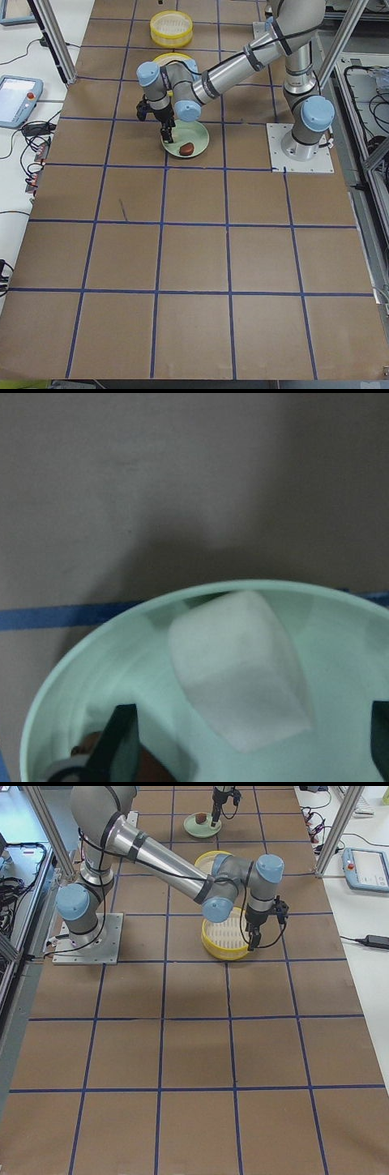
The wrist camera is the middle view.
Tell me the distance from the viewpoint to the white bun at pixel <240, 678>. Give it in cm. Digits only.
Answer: 15.0
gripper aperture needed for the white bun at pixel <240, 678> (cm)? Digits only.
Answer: 5.0
